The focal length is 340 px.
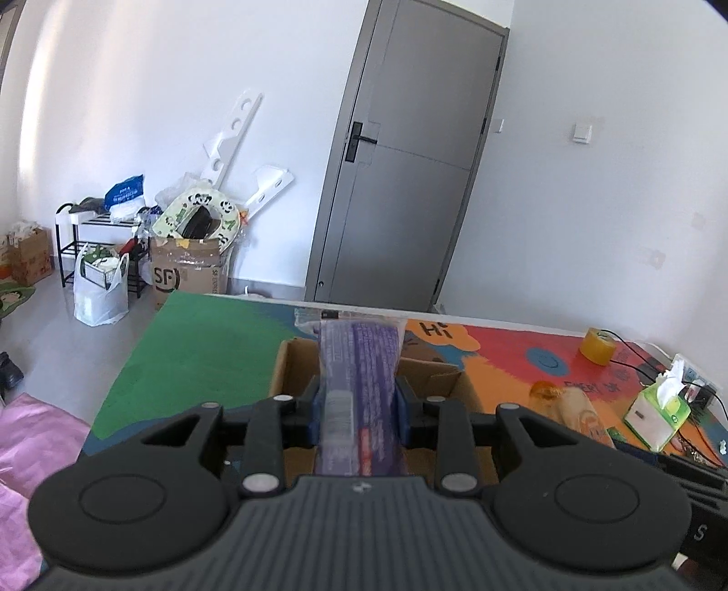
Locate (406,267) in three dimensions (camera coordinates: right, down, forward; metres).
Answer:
(0.281, -0.226, 2.089)

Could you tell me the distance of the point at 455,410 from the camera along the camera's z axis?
0.322ft

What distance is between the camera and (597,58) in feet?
2.79

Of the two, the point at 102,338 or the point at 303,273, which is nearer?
the point at 102,338

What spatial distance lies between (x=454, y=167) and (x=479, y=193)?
215 millimetres

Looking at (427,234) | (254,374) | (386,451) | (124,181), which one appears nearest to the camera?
(386,451)

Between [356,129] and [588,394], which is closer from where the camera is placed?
[588,394]

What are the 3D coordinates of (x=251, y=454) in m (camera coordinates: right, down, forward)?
(-0.025, 0.034, 0.069)

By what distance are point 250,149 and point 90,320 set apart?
1.22 m

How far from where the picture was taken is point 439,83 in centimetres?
158.5

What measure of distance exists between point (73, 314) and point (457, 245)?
2.28 m

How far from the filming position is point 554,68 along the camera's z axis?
1.13 metres

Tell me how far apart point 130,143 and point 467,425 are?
2.08 meters

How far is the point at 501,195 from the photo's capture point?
5.268 ft

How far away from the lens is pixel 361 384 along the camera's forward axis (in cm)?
13.4

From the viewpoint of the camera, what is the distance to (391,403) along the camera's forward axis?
129 millimetres

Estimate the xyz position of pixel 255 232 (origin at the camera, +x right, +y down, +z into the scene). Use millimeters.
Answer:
(-590, -400, 1801)

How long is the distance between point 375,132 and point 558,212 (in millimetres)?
1035

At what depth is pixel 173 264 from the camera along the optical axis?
1462 millimetres

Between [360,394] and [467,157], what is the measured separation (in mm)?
2016

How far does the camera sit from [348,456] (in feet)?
0.36

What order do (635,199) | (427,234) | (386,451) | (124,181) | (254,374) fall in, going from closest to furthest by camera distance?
(386,451) → (254,374) → (635,199) → (124,181) → (427,234)

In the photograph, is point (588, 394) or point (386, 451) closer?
point (386, 451)
